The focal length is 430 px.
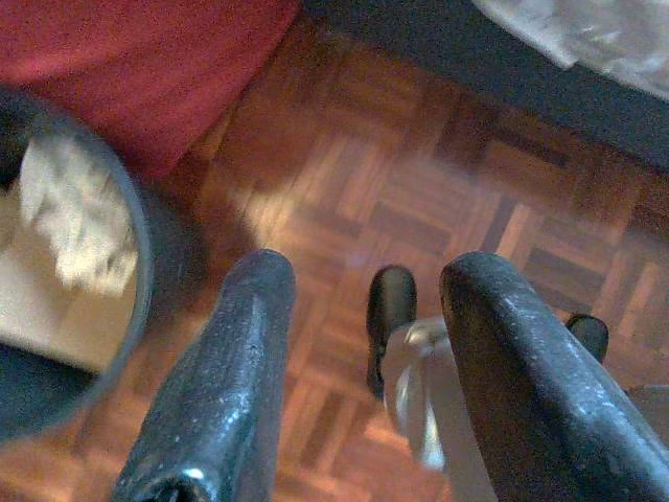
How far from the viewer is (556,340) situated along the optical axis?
6.5cm

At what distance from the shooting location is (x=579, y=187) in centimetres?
65.9

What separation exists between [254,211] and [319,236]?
0.350 feet

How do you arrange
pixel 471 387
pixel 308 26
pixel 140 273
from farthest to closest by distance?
pixel 308 26
pixel 140 273
pixel 471 387

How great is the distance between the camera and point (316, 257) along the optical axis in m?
0.65

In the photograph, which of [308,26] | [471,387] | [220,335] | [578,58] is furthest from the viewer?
[308,26]

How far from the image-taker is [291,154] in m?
0.65

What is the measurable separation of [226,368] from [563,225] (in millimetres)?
710

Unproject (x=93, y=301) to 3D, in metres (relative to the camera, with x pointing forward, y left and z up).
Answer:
(0.471, 0.274, -0.058)

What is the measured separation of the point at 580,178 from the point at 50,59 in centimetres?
69.7

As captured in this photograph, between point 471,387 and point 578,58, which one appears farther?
point 578,58

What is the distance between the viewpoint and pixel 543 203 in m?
0.66

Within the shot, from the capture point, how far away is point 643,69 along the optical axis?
0.41 meters

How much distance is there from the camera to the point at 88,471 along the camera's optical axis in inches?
25.64

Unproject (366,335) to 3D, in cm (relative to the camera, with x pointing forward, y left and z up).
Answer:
(65.8, -4.7, -13.3)

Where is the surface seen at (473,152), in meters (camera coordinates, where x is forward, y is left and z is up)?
(0.656, -0.214, 0.153)

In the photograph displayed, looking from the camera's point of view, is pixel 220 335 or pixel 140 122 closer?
pixel 220 335

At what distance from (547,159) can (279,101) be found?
1.406 ft

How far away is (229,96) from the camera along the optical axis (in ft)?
1.85

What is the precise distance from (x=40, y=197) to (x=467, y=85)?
22.00 inches

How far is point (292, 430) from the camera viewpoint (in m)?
0.66

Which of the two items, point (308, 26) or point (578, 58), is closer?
point (578, 58)

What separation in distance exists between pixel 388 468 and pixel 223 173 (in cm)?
53.3
